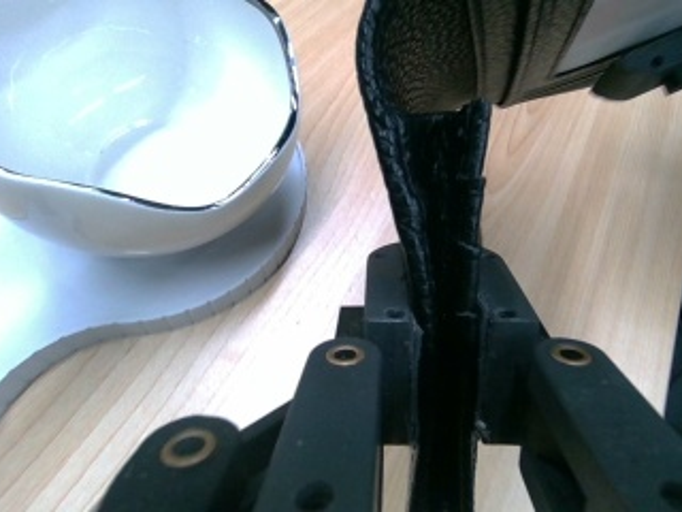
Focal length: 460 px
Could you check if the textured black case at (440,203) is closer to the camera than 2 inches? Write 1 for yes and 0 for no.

0

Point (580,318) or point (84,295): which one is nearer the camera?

point (84,295)

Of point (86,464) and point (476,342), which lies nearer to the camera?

point (476,342)

